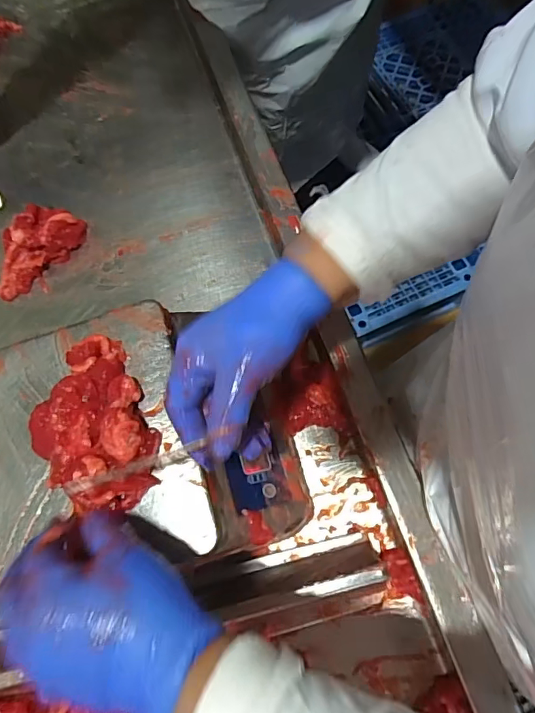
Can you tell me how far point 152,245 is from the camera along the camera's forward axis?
0.60 m

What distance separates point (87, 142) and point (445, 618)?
2.310ft

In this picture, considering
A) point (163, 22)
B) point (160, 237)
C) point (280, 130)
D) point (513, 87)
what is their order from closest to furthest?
point (513, 87), point (160, 237), point (163, 22), point (280, 130)

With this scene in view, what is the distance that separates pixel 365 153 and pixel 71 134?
30.95 inches

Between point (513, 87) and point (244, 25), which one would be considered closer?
point (513, 87)

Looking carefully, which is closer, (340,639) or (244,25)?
(340,639)

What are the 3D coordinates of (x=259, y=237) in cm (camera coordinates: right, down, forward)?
(-1.0, -14.8, 58.2)

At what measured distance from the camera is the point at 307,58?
2.369 feet

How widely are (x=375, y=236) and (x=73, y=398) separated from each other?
0.27 metres

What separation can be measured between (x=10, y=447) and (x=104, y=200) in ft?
1.17

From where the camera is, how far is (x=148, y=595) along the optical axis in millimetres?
285

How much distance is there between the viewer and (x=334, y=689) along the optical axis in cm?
25.7

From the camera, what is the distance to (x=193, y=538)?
0.38 m

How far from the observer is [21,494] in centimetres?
40.2

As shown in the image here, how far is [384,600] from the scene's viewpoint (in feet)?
1.48

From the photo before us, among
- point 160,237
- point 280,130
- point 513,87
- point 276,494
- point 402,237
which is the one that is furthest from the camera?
point 280,130

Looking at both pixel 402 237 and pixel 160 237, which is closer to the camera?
pixel 402 237

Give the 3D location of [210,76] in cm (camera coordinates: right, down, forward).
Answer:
(-7.9, -39.0, 64.1)

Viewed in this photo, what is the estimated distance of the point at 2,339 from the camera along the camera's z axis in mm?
586

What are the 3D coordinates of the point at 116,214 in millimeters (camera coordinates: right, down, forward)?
(-198, -187, 618)

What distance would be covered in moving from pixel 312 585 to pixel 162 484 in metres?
0.15

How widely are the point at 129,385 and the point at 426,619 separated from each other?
33.7 cm

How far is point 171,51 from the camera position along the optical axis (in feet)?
2.18
